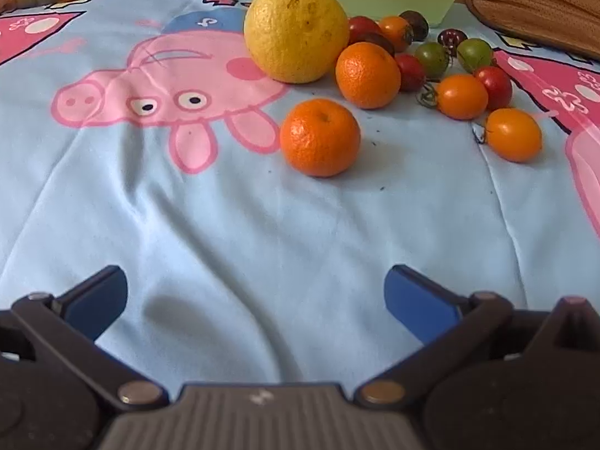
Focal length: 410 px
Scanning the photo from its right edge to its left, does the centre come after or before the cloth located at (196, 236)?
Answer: Before.
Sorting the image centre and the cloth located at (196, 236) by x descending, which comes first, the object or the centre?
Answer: The centre.
